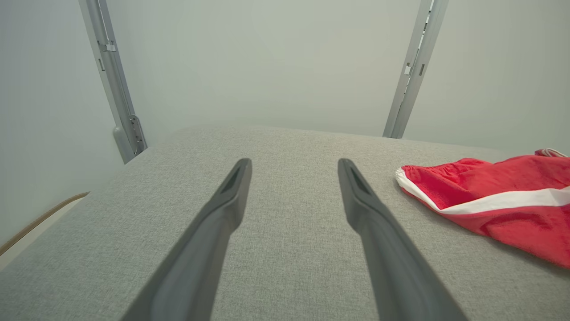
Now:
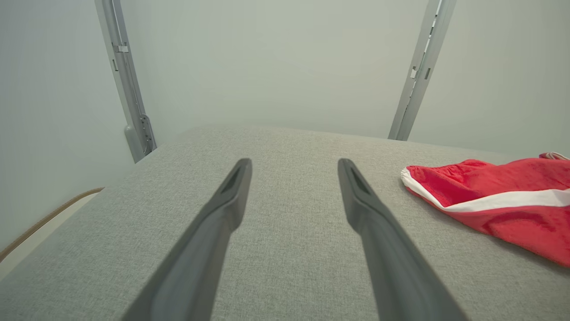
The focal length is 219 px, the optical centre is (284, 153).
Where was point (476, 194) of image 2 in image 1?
[473, 195]
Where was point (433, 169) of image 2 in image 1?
[429, 169]
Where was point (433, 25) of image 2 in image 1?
[426, 21]
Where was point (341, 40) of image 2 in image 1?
[334, 36]
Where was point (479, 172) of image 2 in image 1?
[476, 171]
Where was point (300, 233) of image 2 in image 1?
[291, 239]
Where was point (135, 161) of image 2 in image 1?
[124, 163]
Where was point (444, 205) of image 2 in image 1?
[440, 207]
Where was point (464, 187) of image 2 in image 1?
[460, 188]
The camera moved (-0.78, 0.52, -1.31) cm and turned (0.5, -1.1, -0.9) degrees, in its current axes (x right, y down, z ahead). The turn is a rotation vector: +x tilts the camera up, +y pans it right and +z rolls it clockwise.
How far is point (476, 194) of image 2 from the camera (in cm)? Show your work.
Same point in image 1: (473, 195)
Lens distortion: too large to triangulate
Estimated depth ≈ 26.6 cm
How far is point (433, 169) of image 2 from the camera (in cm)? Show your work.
Same point in image 1: (429, 169)
Lens distortion: small
Without the rotation = (429, 169) rotated by (-0.5, 1.1, 0.9) degrees = (435, 173)
Parallax in y = 173 − 169 = 4 px, too small to triangulate
Estimated depth ≈ 31.5 cm
